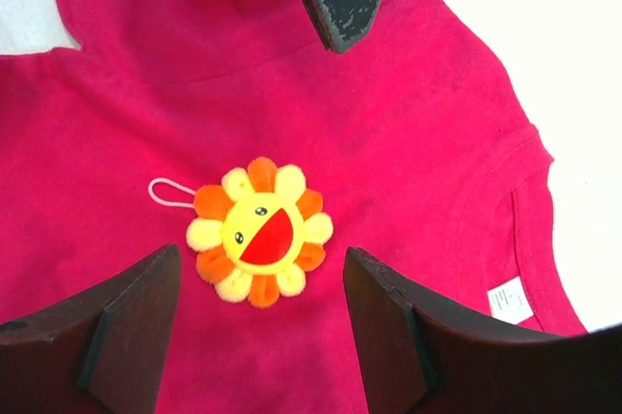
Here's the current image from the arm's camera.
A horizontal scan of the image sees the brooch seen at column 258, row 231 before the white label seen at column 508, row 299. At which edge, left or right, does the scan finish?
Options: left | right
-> right
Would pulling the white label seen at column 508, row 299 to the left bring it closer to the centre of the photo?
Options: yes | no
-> yes
